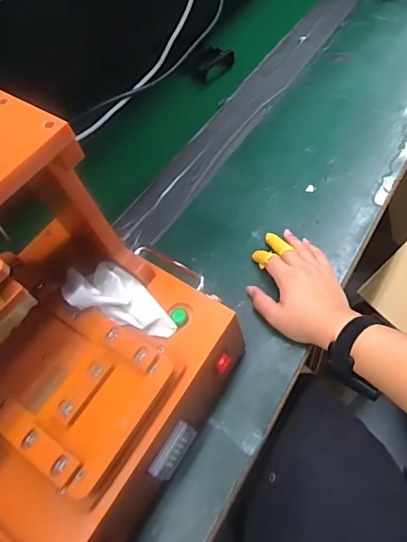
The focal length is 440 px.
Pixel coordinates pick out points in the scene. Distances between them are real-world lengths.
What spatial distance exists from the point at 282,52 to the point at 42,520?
2.589 feet

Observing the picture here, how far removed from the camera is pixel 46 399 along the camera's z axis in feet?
1.434

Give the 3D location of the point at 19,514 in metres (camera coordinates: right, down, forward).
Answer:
(-0.144, 0.190, 0.435)

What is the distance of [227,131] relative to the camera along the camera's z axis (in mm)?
720

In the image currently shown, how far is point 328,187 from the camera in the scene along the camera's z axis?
64.6cm

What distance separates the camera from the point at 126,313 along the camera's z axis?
46.9 cm

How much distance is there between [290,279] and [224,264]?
0.353ft

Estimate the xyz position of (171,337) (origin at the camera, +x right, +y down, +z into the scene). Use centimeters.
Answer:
(-2.8, 6.0, 47.0)

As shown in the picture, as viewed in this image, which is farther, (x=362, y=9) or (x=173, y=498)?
(x=362, y=9)

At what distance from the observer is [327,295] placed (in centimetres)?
53.4

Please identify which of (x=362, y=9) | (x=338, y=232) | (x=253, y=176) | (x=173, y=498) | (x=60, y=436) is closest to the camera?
(x=60, y=436)

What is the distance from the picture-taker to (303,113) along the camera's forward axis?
717 mm

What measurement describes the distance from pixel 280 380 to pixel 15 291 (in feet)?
1.073

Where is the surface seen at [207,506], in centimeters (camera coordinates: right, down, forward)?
(1.1, 23.4, 51.9)

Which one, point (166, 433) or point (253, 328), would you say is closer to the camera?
point (166, 433)

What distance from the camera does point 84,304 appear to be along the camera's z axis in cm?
45.9

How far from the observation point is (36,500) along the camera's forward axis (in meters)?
0.435

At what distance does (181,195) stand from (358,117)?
1.077 ft

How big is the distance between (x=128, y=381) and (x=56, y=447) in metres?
0.070

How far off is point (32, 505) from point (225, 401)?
0.690 feet

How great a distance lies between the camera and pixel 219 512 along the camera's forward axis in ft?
1.693

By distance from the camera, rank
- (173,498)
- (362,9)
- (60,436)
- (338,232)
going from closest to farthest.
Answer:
(60,436) → (173,498) → (338,232) → (362,9)

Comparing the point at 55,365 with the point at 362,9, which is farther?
the point at 362,9
